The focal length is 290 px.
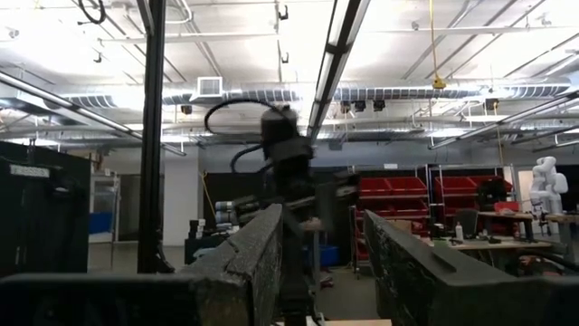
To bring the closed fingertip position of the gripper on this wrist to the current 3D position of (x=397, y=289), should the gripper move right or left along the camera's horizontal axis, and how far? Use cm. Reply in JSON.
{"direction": "right", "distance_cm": 1.8}

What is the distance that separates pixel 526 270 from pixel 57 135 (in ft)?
19.751

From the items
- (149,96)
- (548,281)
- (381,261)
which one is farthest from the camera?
(149,96)

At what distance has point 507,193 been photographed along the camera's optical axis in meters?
3.654

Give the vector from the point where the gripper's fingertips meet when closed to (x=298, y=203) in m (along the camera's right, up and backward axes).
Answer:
(0.001, -0.036, -0.293)

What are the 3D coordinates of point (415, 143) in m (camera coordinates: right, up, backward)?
(2.082, 0.336, -4.870)

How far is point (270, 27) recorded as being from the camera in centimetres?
300.6

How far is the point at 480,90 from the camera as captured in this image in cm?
365.1

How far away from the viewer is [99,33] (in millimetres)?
2894

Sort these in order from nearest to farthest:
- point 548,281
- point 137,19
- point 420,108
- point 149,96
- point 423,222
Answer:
point 548,281 → point 149,96 → point 137,19 → point 423,222 → point 420,108

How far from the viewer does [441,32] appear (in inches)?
111.26

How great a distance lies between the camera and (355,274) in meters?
3.654

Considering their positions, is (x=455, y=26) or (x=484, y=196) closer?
(x=455, y=26)

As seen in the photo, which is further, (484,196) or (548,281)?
(484,196)

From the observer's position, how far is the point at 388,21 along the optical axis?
2.856 m

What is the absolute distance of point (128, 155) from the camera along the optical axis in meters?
4.579

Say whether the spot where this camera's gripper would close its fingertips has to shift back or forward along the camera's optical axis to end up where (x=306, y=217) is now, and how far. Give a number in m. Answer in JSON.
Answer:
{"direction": "forward", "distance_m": 0.288}

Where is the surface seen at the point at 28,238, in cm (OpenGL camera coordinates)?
(-208.5, -59.6, -231.7)

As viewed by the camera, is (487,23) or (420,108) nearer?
(487,23)

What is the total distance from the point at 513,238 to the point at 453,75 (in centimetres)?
205.5

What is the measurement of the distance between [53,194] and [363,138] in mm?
4008

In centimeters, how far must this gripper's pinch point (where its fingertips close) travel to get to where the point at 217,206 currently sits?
266.9

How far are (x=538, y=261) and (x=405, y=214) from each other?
134.6 cm

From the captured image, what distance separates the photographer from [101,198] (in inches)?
157.05

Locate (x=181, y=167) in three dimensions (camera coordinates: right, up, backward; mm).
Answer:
(-1785, -69, -4803)

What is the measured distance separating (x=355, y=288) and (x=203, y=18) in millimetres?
3299

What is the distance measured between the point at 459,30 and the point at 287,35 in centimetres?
165.8
